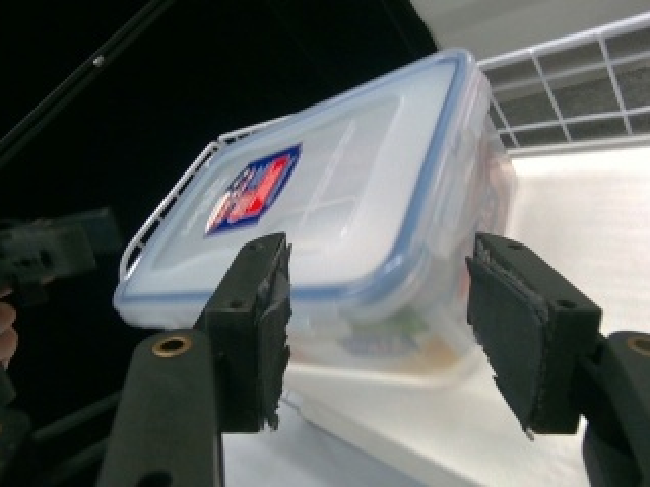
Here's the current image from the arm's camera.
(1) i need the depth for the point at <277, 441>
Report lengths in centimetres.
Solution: 47.4 centimetres from the camera.
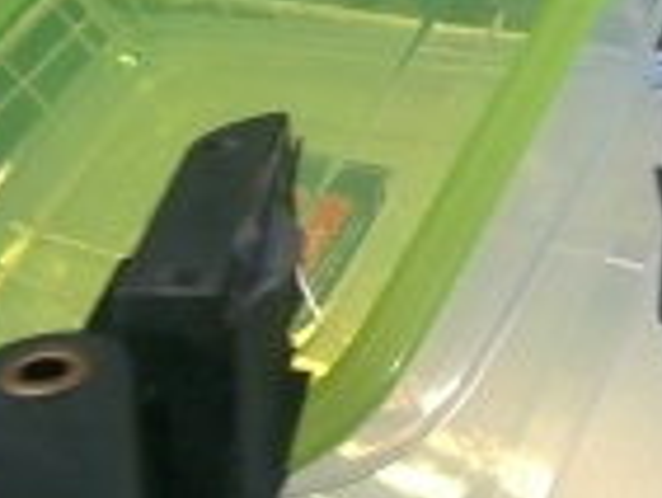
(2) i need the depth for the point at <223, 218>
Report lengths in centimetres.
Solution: 8.5 centimetres from the camera.
